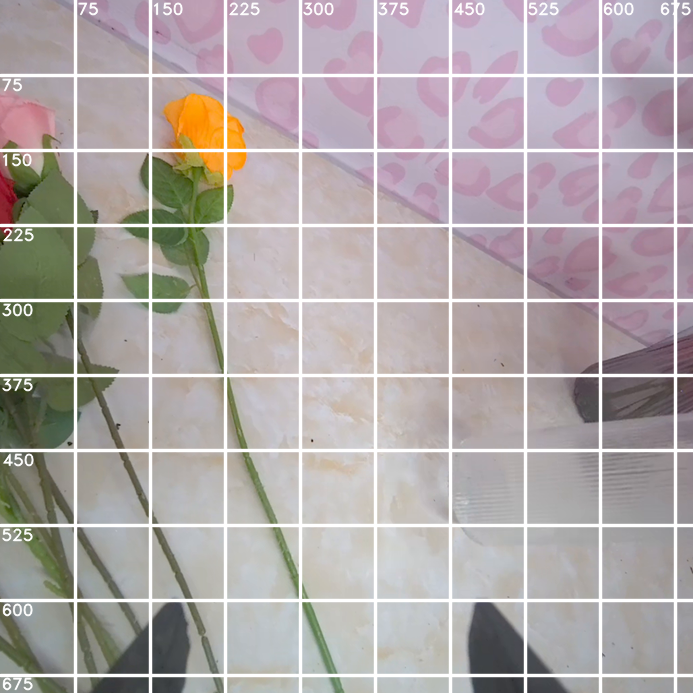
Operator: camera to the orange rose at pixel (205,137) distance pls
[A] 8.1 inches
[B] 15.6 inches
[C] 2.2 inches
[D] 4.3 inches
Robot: [B] 15.6 inches
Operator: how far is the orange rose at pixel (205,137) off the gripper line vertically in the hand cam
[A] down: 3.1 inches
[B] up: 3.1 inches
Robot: [B] up: 3.1 inches
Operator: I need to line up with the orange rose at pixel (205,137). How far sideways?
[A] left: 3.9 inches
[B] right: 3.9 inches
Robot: [A] left: 3.9 inches
